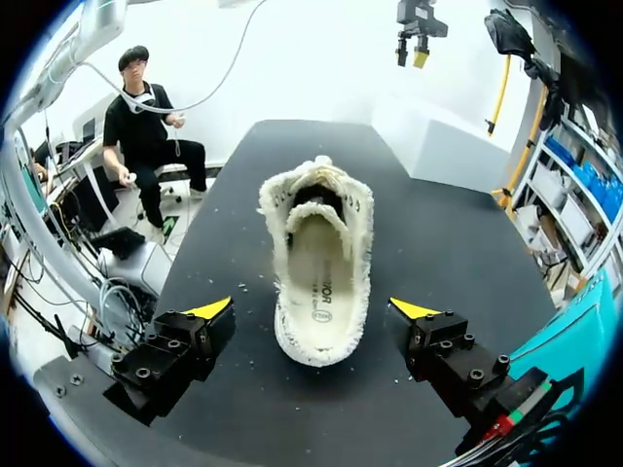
<question>Point <153, 179> from the insole at <316, 286>, distance?</question>
<answer>Around 1255 millimetres.</answer>
<question>Which one's further back, the shoe at <316, 234> or the insole at <316, 286>?</question>
<answer>That would be the shoe.</answer>
<question>Taking depth into account, what's the distance between point <355, 139> and the shoe at <316, 234>?</question>
<answer>I'd say 417 millimetres.</answer>
<question>Please estimate how far point <335, 269> lies from point <417, 221>.</question>
<answer>The distance is about 183 millimetres.</answer>
